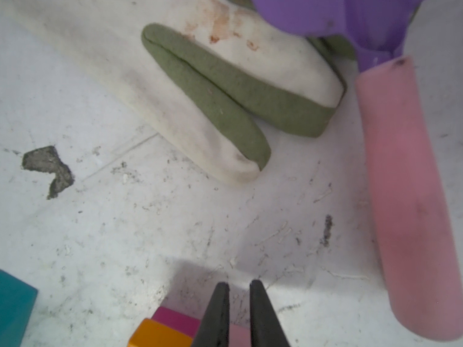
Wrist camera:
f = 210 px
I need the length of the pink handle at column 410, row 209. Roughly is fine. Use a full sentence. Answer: The maximum extent of the pink handle at column 410, row 209 is roughly 4 inches.
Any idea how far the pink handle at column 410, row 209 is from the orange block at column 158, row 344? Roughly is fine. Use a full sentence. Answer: The estimated distance from the orange block at column 158, row 344 to the pink handle at column 410, row 209 is 4 inches.
